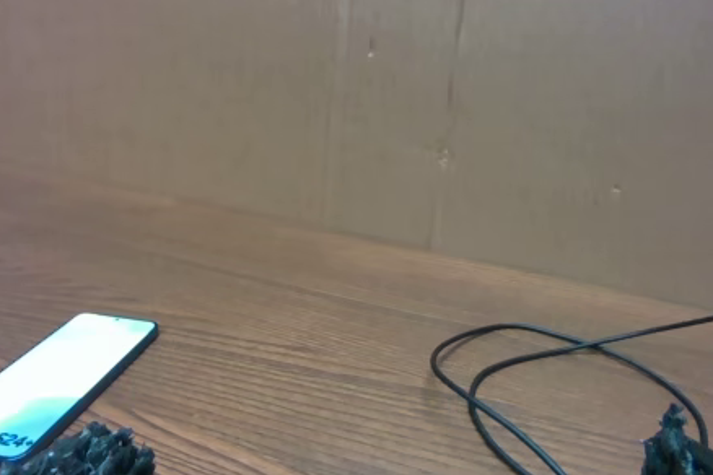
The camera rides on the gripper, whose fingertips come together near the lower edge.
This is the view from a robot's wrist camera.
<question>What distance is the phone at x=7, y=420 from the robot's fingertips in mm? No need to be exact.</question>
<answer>349 millimetres.</answer>
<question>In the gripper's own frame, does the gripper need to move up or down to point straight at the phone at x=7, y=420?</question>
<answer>Down.</answer>
